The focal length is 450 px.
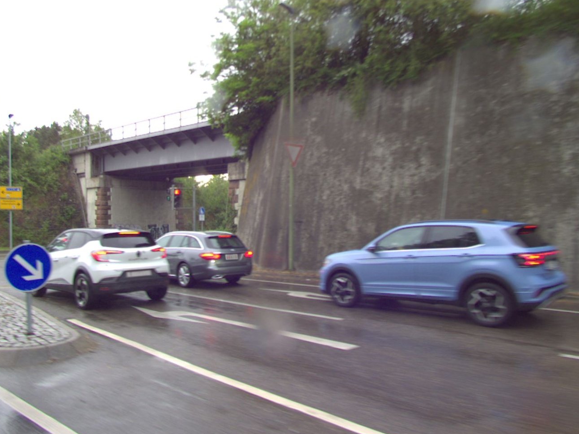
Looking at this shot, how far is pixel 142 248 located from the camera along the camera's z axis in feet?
27.6

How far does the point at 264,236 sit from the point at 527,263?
944cm

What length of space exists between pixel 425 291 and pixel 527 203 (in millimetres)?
4159

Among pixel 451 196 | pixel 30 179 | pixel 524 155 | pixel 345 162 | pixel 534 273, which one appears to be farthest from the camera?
pixel 30 179

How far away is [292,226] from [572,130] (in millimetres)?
7410

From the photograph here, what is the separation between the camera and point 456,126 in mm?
11376

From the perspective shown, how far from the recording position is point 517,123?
1046 cm

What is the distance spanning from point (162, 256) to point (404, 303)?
4.69 m

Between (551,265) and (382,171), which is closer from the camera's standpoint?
(551,265)

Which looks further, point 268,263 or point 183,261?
point 268,263

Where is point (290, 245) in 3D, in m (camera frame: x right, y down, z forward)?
(0.00, 0.86, 14.04)

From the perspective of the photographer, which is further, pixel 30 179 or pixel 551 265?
pixel 30 179

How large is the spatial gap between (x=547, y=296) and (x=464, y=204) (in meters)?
4.64

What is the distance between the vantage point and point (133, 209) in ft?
134

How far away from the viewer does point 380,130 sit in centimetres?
1286

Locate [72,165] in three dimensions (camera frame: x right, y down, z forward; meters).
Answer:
(-20.91, -4.89, 41.51)

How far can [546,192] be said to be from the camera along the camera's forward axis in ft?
32.3

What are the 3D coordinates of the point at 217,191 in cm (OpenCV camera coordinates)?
(-932, -320, 5686)

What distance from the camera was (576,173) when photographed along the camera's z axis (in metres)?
9.55

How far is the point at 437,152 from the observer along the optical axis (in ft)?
37.9

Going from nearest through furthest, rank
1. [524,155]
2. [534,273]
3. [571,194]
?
[534,273], [571,194], [524,155]

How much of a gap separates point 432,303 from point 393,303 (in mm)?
618

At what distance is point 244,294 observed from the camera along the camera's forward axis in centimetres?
1064
